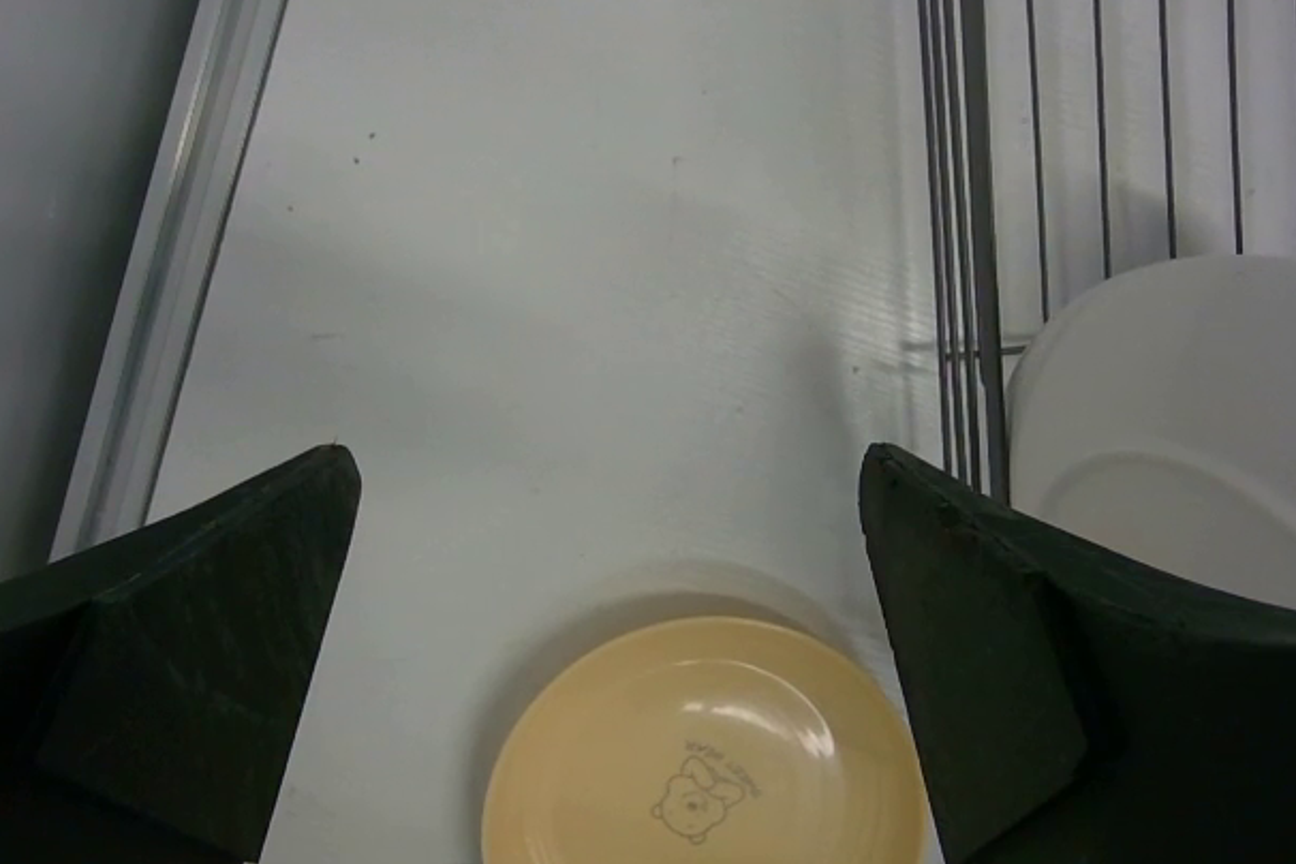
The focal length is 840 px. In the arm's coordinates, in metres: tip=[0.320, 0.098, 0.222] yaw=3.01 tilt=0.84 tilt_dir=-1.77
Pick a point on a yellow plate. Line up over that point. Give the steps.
Yellow plate: at (693, 766)
Where the gripper would land: (587, 383)
Gap right in the image: about 0.047 m
Gap up in the image: about -0.178 m
Image right, in the arm's axes = (cos(yaw), sin(yaw)) = (cos(3.01), sin(3.01)) = (-0.991, 0.131)
Image up, in the arm's axes = (-sin(yaw), cos(yaw)) = (-0.131, -0.991)
Move = gap right * image right + gap up * image up = 0.047 * (-0.991, 0.131) + (-0.178) * (-0.131, -0.991) = (-0.023, 0.183) m
Target = tip + move = (0.320, 0.098) + (-0.023, 0.183) = (0.297, 0.281) m
Distance to move = sqrt((-0.023)^2 + 0.183^2) = 0.184 m
Lined up before the move (within 0.02 m)? 0.184 >= 0.02, so no
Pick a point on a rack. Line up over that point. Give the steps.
Rack: at (969, 165)
Where the gripper would land: (587, 383)
Gap right in the image: about 0.167 m
Gap up in the image: about 0.094 m
Image right, in the arm's axes = (cos(yaw), sin(yaw)) = (cos(3.01), sin(3.01)) = (-0.991, 0.131)
Image up, in the arm's axes = (-sin(yaw), cos(yaw)) = (-0.131, -0.991)
Move = gap right * image right + gap up * image up = 0.167 * (-0.991, 0.131) + 0.094 * (-0.131, -0.991) = (-0.178, -0.071) m
Target = tip + move = (0.320, 0.098) + (-0.178, -0.071) = (0.142, 0.027) m
Distance to move = sqrt((-0.178)^2 + (-0.071)^2) = 0.192 m
Lined up before the move (within 0.02 m)? 0.192 >= 0.02, so no
